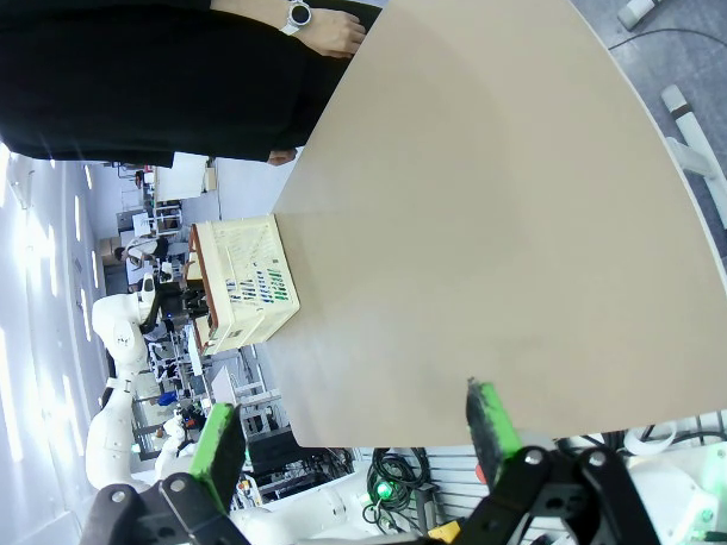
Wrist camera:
How far is the spot at (274, 478) from me, looking through this camera in cm? Roughly is fine.
Answer:
315 centimeters.
Please report how much more distance separates the camera from the spot at (24, 330) than from the spot at (387, 413). I need it in cm. Roughly is fine.
Answer:
236 centimeters.
How much distance separates the camera from the spot at (694, 531) in cm? Roughly is fine.
Answer:
31 centimeters.
